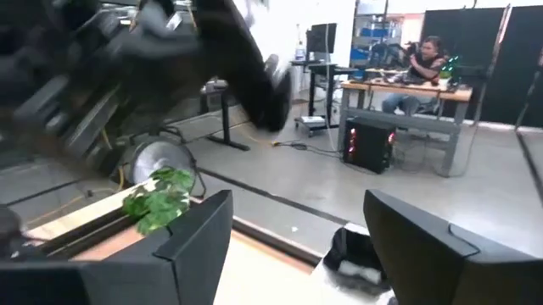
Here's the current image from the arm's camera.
What distance is pixel (104, 90) from the camera at, in cm? Leave out the unit.
Answer: 17
Give the 3D distance separating pixel (363, 247) and pixel (104, 90). Answer in cm. Leave out the unit.
Answer: 37
Tell me: pixel (521, 213) or pixel (332, 144), which is nearer the camera?
Answer: pixel (521, 213)
What depth does the camera see pixel (191, 169) at, in cm? Leave out the unit.
Answer: 224
By how much does the camera's distance to pixel (450, 111) exceed its distance to pixel (363, 247), in cm? Leave out the unit.
Answer: 238
Say the depth of pixel (472, 191). Answer in cm. Leave out the unit.
Answer: 247
